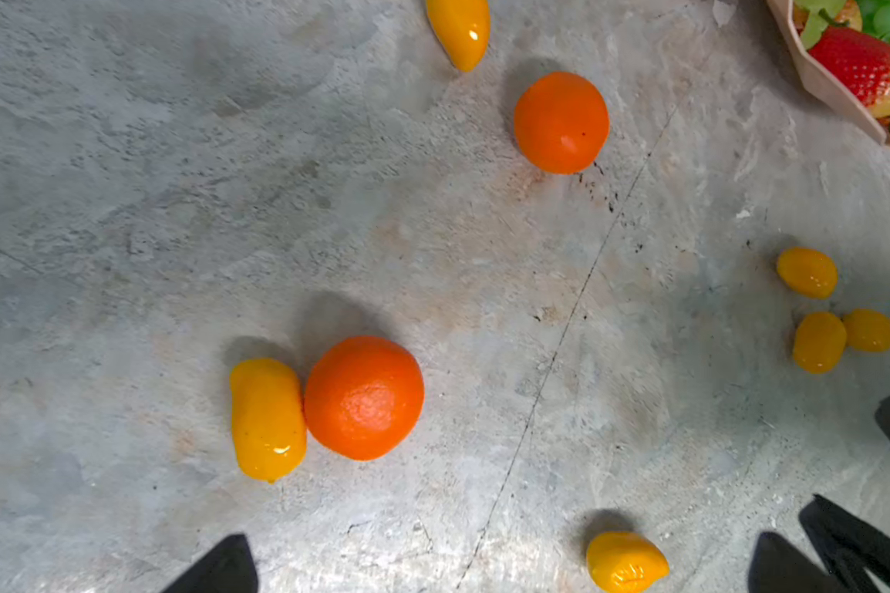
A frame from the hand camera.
A person facing toward the camera: which side of the tangerine at (362, 392) is the red strawberry at (866, 64) on for them, right or left?
Left
If the red strawberry at (866, 64) were slid straight up to the top edge of the photo, would it still be in the right half?
Yes
If both were identical tools, which would look smaller to this wrist camera, the red strawberry at (866, 64) or the tangerine at (362, 392)?
The red strawberry
